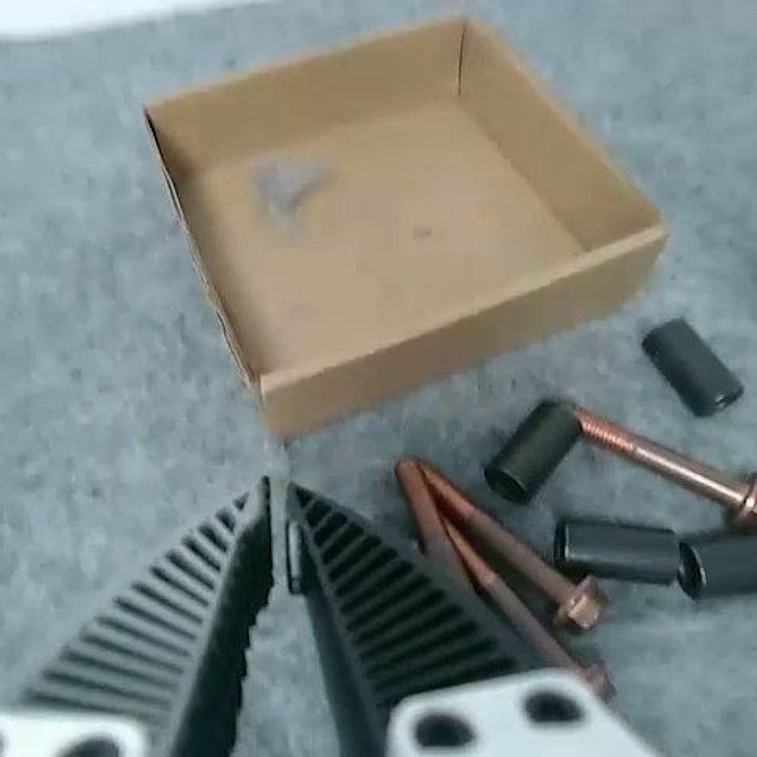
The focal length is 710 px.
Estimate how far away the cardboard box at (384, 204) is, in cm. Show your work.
Physical span ≈ 15.1 cm
Opposite edges: (203, 275), (581, 129)
Span in pixels = √((581 − 203)² + (275 − 129)²) = 405 px
Depth = focal length × physical span / span in pixels = 710 × 15.1 / 405 = 26.5 cm
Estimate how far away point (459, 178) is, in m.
0.292
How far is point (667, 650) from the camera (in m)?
0.204
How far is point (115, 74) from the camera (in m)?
0.334
